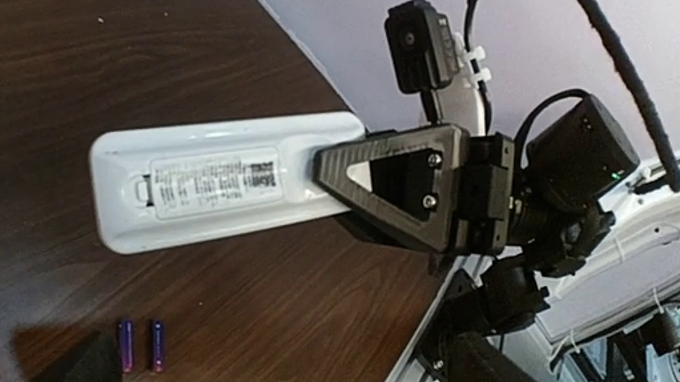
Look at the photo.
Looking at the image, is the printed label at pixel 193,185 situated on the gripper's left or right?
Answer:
Left.
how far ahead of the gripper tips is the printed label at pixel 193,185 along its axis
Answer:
The printed label at pixel 193,185: 0.084 m.
